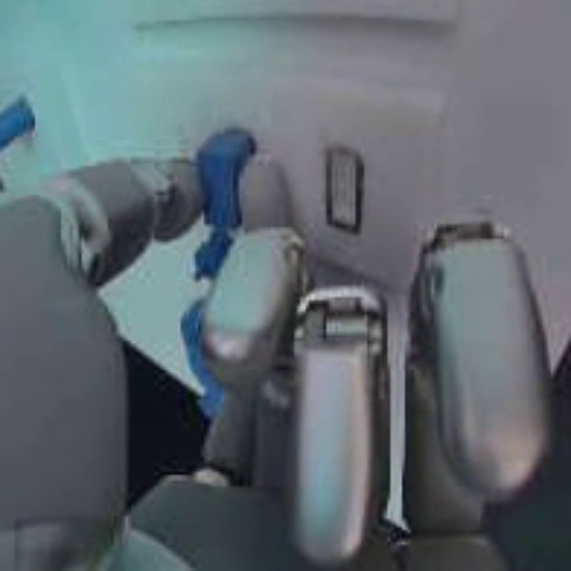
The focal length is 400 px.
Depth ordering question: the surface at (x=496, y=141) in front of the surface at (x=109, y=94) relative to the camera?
Yes

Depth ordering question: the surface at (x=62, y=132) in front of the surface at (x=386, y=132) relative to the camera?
No

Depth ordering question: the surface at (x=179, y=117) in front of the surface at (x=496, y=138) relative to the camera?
No

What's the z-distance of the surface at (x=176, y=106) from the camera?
13.6 centimetres

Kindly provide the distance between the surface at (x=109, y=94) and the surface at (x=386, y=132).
11.7 centimetres

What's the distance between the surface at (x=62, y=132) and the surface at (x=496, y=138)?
19.5 centimetres

